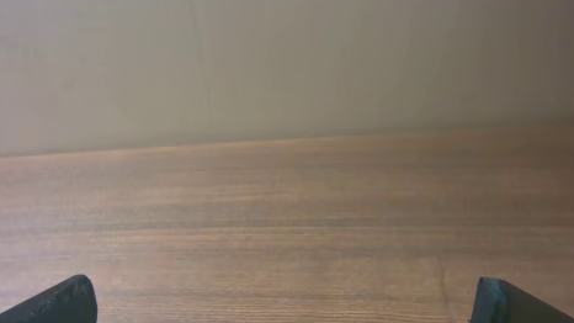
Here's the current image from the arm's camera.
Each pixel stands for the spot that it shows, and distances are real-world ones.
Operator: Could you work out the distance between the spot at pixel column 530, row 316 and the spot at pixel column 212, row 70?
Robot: Somewhere around 23.6in.
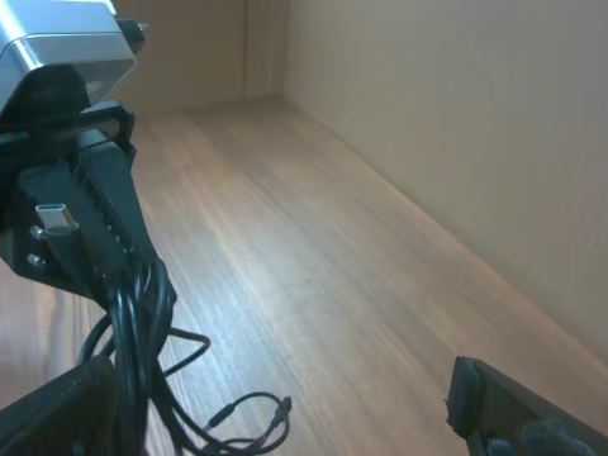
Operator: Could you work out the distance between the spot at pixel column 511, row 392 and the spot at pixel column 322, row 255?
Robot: Somewhere around 23.7in.
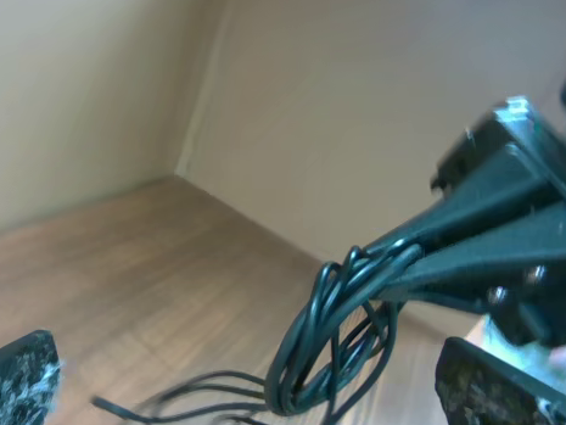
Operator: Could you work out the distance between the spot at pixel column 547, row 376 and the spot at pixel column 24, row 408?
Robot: Somewhere around 111.2in.
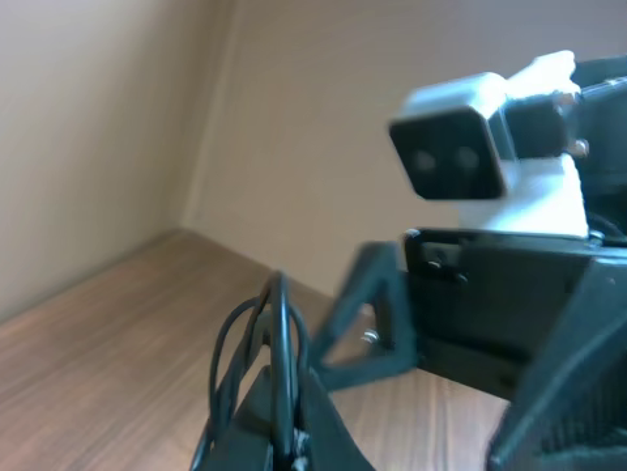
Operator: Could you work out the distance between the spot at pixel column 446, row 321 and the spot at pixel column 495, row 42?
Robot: Somewhere around 25.8in.
